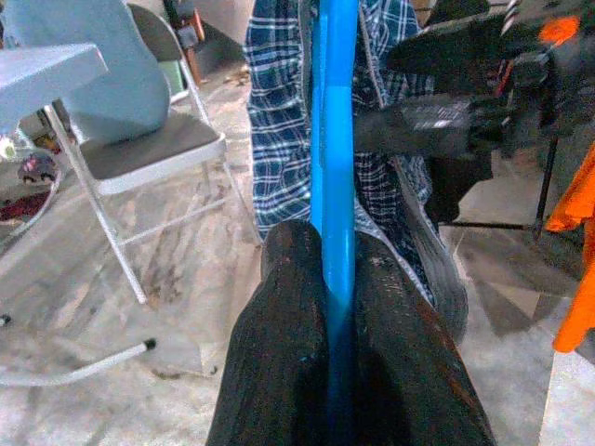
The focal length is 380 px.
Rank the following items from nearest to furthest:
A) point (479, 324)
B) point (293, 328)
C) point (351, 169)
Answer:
point (293, 328) → point (351, 169) → point (479, 324)

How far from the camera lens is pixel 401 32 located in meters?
0.23

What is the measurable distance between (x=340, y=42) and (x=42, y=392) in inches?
44.89

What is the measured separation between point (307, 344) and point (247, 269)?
45.65 inches

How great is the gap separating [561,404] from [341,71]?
38.80 inches

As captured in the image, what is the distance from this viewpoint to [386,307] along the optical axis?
6.4 cm

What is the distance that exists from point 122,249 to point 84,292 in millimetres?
229

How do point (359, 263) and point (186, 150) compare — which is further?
point (186, 150)

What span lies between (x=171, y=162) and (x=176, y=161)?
1.2cm

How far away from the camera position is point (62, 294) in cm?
117.3

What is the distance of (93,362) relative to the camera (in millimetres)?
970

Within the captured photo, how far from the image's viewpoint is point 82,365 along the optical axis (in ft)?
3.17

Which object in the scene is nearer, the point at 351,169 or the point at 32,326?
the point at 351,169

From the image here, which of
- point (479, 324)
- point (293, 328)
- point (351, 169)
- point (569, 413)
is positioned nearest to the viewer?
point (293, 328)

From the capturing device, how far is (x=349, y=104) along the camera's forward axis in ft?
0.30

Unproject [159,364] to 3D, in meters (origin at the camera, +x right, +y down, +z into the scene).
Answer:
(-0.354, 0.357, 0.950)

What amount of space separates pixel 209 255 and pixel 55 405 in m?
0.57

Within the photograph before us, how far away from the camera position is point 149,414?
2.803ft

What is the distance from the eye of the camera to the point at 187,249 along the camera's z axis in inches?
51.14

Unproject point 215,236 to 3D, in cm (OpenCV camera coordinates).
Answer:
(-30.1, 4.7, 134.4)

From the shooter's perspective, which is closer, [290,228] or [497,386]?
[290,228]

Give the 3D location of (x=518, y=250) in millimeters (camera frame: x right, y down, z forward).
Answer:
(676, 84, 1162)

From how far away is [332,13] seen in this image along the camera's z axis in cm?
8.9
